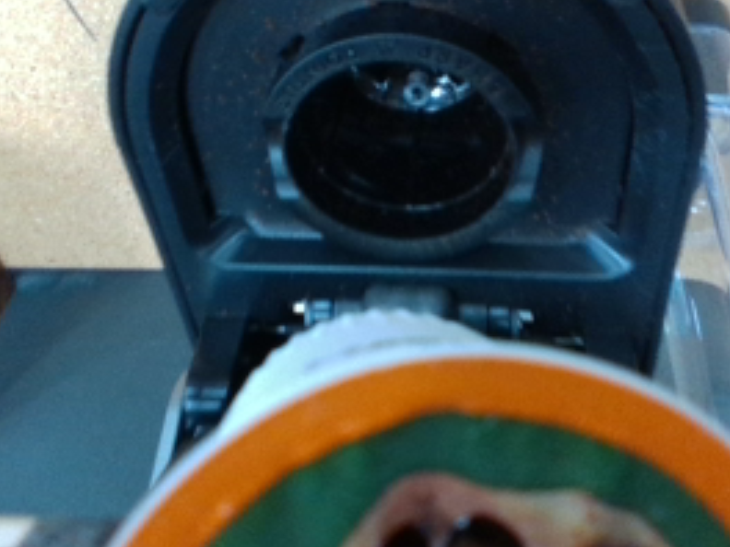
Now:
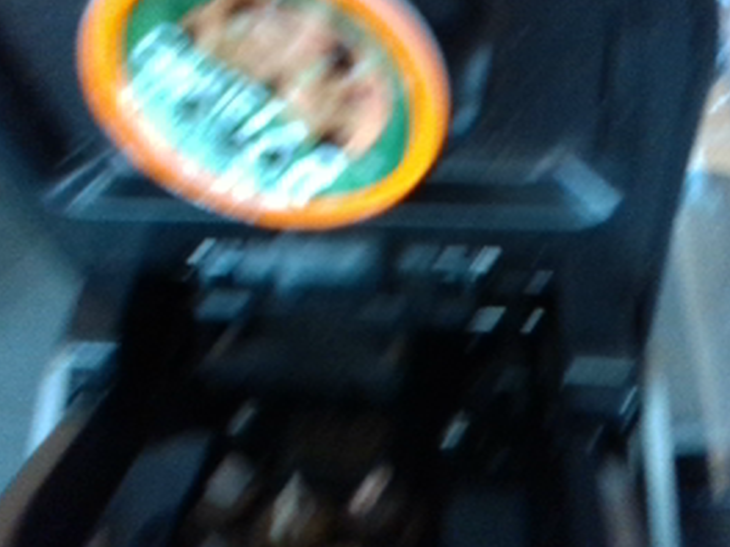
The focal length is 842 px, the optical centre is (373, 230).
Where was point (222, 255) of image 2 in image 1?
[323, 303]
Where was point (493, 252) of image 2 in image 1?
[534, 300]
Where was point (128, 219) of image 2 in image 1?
[256, 269]
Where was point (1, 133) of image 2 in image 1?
[180, 197]
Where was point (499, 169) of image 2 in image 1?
[542, 235]
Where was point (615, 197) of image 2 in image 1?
[628, 255]
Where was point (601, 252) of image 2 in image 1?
[616, 300]
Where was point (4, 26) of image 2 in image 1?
[199, 119]
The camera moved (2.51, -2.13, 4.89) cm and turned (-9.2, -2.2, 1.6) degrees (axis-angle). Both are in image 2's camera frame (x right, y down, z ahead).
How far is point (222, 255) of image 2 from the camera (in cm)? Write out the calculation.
In image 1: (323, 303)
Lens distortion: small
With the camera's turn undone = (323, 303) rotated by (9.2, 2.2, -1.6) degrees = (356, 168)
Shift in x = 356 - 222 = 134 px
Pixels from centre = 356 - 373 = -17 px
Depth = (focal length · move right - pixels from centre · move ahead) / shift = (842 · 2.51 - (-17) · 4.89) / 134 = (2113.42 - (-83.13)) / 134 = 2196.55 / 134 = 16.4 cm
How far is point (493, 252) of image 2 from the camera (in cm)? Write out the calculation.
In image 1: (534, 300)
Lens distortion: small
With the camera's turn undone = (534, 300) rotated by (9.2, 2.2, -1.6) degrees = (568, 160)
Shift in y = 160 - 252 = -92 px
Pixels from centre = 160 - 230 = -70 px
Depth = (focal length · move down - pixels from centre · move ahead) / shift = (842 · (-2.13) - (-70) · 4.89) / (-92) = (-1793.46 - (-342.3)) / (-92) = -1451.16 / (-92) = 15.8 cm
